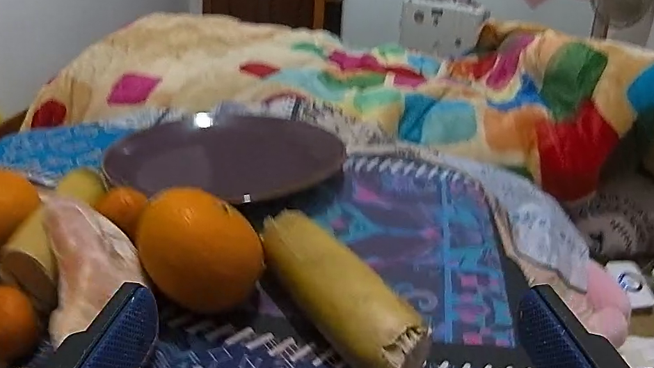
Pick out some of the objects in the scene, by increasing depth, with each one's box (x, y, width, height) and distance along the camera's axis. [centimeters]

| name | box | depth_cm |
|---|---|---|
| raw chicken piece | [44, 195, 102, 151] | 17.2 |
| orange fruit | [136, 188, 128, 125] | 17.5 |
| orange fruit | [93, 187, 56, 53] | 22.9 |
| purple plate | [102, 112, 244, 93] | 35.6 |

